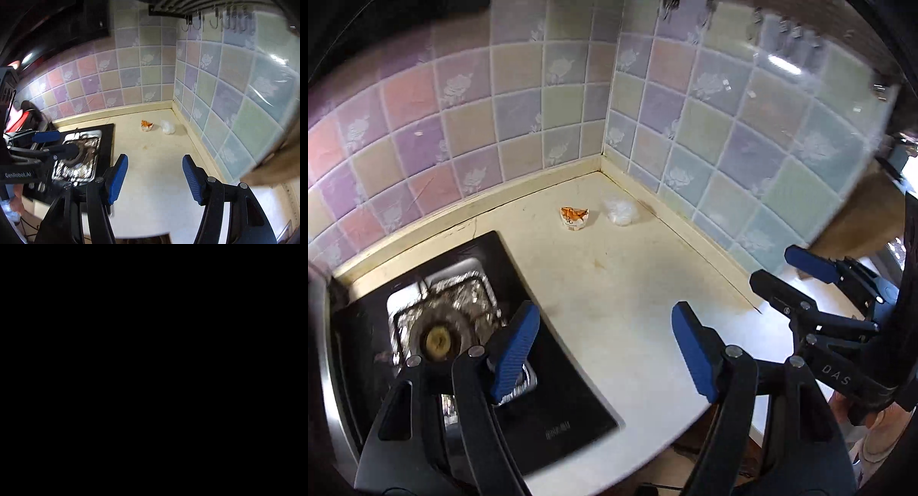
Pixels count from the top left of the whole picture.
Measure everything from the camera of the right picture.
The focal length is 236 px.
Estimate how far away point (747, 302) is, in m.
0.421
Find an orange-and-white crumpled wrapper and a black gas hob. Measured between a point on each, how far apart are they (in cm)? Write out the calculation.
Orange-and-white crumpled wrapper: pixel (574, 218), depth ≈ 47.7 cm
Black gas hob: pixel (552, 412), depth ≈ 26.2 cm
Difference in the image plane ≈ 28.8 cm
Depth difference = 47.7 − 26.2 = 21.5 cm
Straight-line distance = √(difference in the image plane² + depth difference²) = √(28.8² + 21.5²) = 35.9 cm
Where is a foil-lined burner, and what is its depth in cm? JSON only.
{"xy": [441, 328], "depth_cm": 27.7}
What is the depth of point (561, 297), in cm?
39.1
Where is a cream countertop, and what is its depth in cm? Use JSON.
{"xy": [621, 290], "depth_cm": 41.3}
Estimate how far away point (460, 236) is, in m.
0.438
